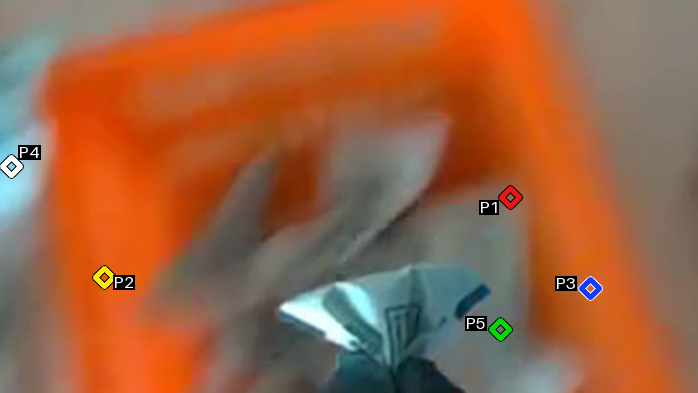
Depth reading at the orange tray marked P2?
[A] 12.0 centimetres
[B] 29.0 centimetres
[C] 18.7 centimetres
C
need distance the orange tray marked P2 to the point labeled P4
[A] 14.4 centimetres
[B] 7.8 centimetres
B
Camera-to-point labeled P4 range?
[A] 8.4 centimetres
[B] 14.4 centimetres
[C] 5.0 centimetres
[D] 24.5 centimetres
D
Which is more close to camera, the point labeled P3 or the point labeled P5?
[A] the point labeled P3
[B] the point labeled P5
A
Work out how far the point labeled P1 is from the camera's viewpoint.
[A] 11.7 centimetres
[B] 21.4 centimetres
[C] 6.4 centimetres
B
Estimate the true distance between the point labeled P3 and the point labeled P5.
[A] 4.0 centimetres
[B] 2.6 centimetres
A
